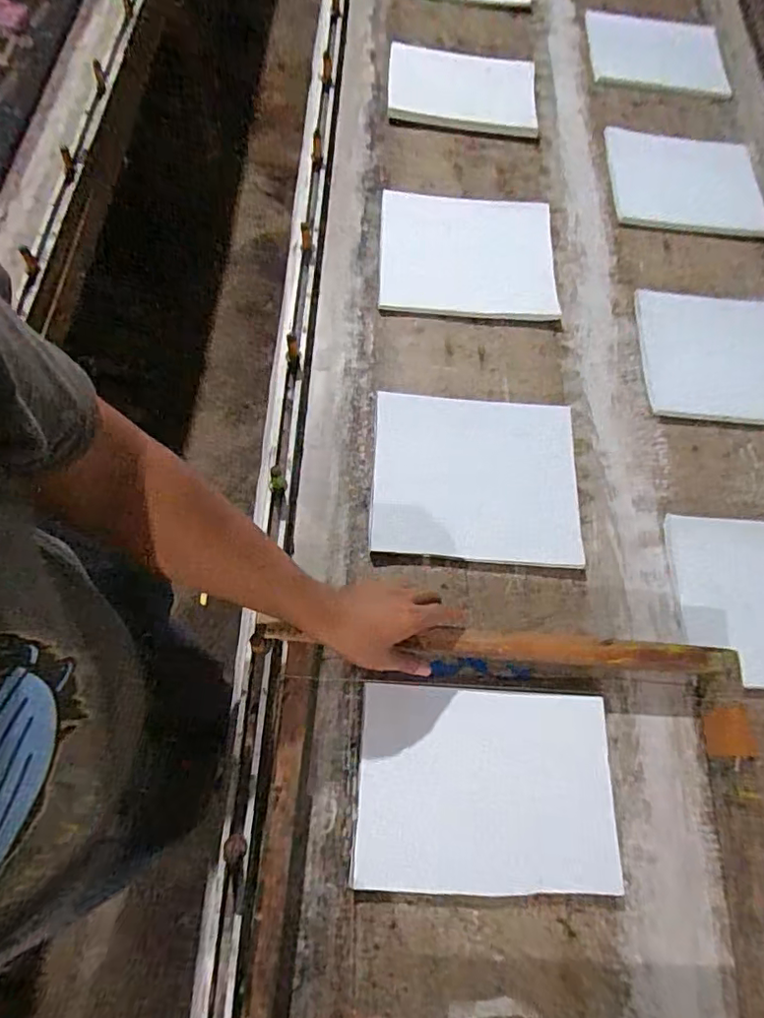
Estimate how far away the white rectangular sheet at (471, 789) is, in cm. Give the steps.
Edges: (356, 793), (613, 793)
Real size ≈ 27.8 cm
Size in the image = 613 − 356 = 257 px
Focal length ≈ 570 px
Distance = focal length × real size / size in the image = 570 × 27.8 / 257 = 61.7 cm
